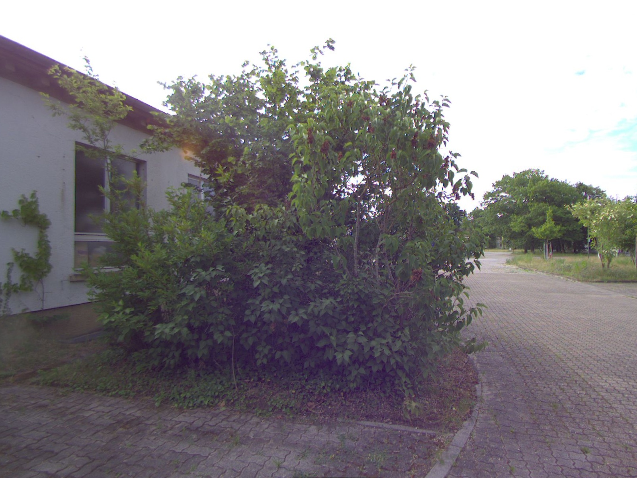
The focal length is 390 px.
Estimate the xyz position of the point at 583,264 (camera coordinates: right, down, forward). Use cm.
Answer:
(1382, 128, 1971)

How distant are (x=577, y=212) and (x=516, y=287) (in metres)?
8.89

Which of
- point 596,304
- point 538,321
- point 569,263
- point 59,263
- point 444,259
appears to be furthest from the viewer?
point 569,263

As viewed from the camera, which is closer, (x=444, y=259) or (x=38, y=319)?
(x=444, y=259)

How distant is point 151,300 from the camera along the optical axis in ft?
13.3

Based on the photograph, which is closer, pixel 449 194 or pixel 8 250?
pixel 449 194

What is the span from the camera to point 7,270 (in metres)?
5.98

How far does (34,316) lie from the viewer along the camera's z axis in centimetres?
636

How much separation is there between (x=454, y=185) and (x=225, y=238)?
2.43 meters

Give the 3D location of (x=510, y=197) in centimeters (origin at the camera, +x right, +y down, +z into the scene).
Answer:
(3882, -802, 7705)

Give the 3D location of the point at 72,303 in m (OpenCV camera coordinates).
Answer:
(-4.19, 1.06, 6.93)

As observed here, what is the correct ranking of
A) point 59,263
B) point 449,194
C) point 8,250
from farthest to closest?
point 59,263 → point 8,250 → point 449,194

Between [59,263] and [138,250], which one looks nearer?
[138,250]

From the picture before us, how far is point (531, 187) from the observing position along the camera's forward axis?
72044 millimetres

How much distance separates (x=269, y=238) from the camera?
441cm

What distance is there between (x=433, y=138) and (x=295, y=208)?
1218 millimetres

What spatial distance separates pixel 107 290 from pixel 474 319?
7006mm

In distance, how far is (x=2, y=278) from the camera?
5.88 m

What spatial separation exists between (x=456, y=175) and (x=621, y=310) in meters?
10.00

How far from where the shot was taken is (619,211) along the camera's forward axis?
1803 cm

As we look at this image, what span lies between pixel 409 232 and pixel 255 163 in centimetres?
201

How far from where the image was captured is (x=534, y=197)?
74.0 m

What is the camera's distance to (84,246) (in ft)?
24.5
